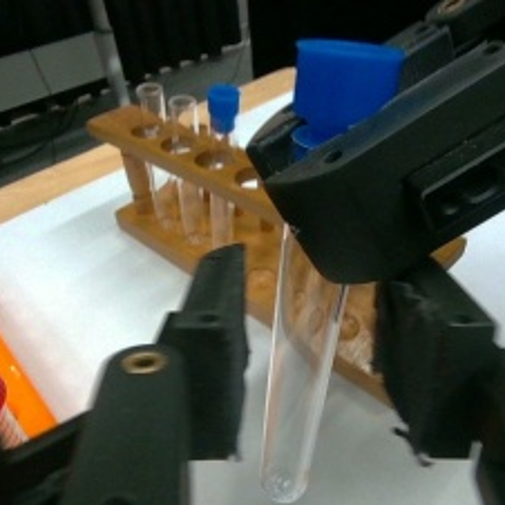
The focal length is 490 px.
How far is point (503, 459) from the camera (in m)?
0.066
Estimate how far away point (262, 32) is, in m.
1.454
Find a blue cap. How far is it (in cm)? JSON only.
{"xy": [349, 70], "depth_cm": 7.2}
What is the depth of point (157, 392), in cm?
6.4
